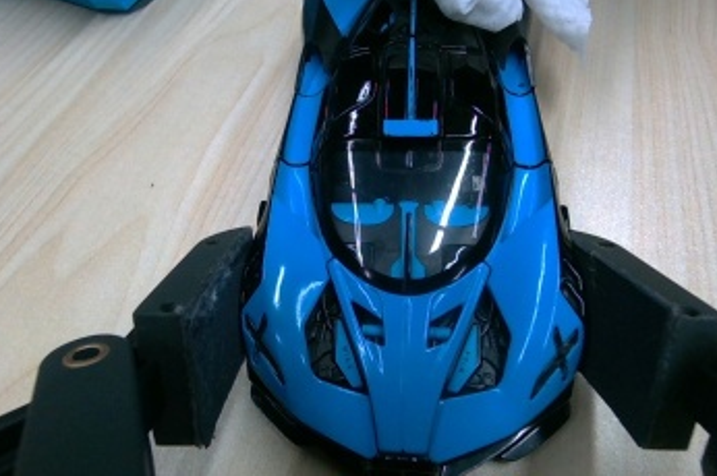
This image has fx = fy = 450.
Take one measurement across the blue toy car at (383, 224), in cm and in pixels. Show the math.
True span: about 5.7 cm
Edges: (260, 221), (567, 230)
Span in the image = sqrt((567 - 260)^2 + (230 - 221)^2) = 307 px
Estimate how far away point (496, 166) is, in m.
0.09
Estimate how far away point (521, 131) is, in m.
0.09
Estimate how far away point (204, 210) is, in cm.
13.0
